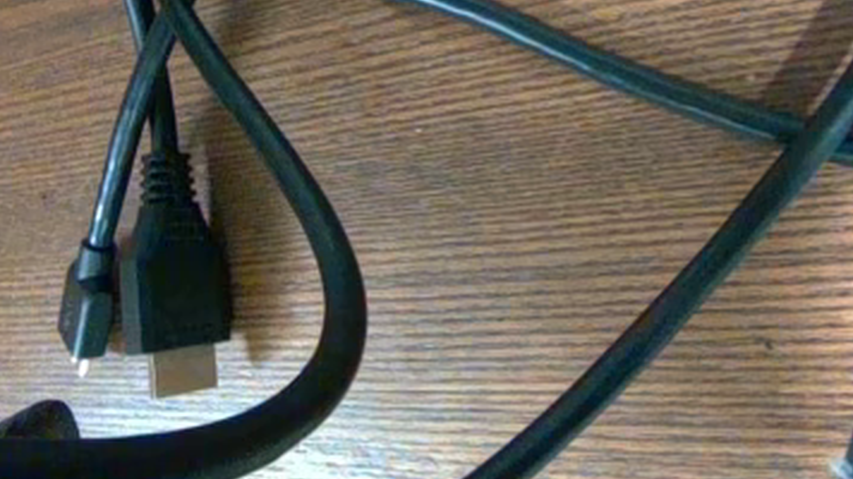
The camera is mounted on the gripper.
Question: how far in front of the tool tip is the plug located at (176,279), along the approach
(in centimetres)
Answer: 6.9 centimetres

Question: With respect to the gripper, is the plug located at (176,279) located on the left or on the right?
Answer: Left

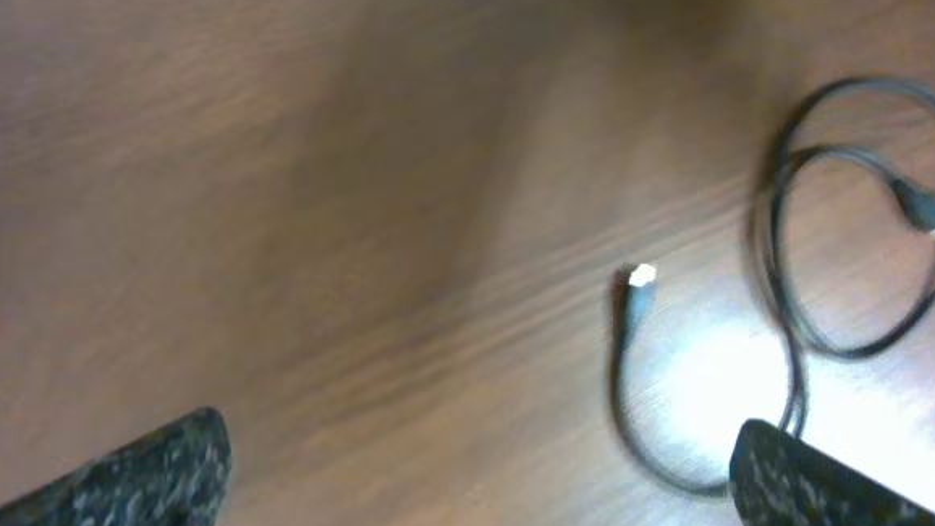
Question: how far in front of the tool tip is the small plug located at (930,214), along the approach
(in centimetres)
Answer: 28.4 centimetres

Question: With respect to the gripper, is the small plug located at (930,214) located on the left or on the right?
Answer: Right

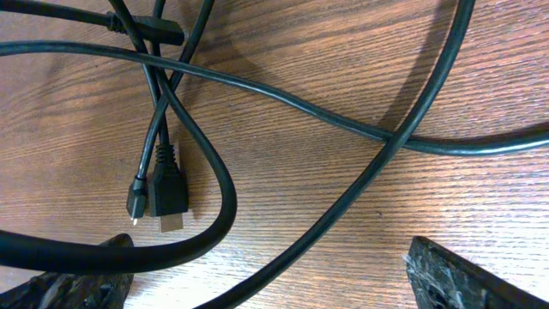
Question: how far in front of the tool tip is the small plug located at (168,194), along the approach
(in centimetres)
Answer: 6.8 centimetres

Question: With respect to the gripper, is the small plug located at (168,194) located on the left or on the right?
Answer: Left

